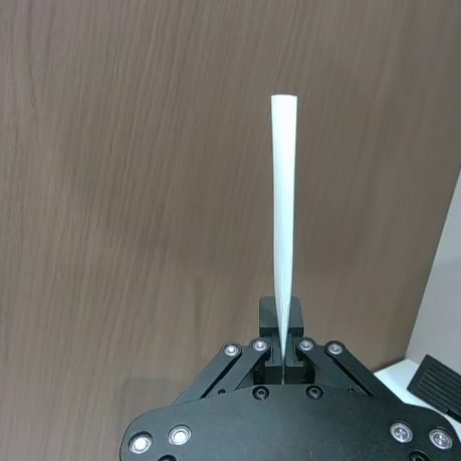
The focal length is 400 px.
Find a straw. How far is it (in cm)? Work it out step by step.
Pixel: (284, 210)
Edges: (284, 94), (284, 360)
Apparent span = 360 - 94 = 266 px
Actual span ~ 10.3 cm
Depth = focal length * actual span / apparent span = 400 * 10.3 / 266 = 15.5 cm
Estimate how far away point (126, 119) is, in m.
0.266
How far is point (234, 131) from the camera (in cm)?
32.9
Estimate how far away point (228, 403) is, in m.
0.117
